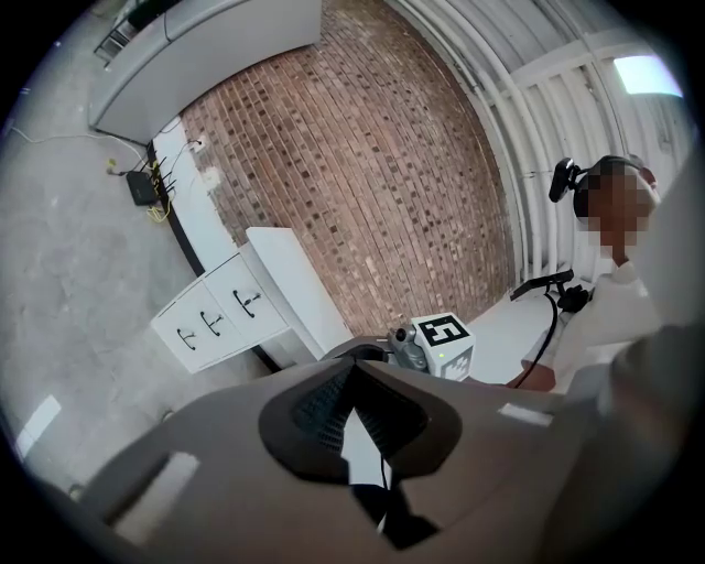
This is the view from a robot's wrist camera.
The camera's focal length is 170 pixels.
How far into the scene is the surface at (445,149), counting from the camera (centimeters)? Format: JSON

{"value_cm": 94.9}

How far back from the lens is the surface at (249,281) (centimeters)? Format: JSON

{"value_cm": 49.6}

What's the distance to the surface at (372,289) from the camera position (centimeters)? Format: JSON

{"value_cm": 116.4}

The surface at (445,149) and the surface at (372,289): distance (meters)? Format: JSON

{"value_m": 1.184}

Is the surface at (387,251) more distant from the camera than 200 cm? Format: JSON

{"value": false}

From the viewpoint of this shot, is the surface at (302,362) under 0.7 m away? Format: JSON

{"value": false}

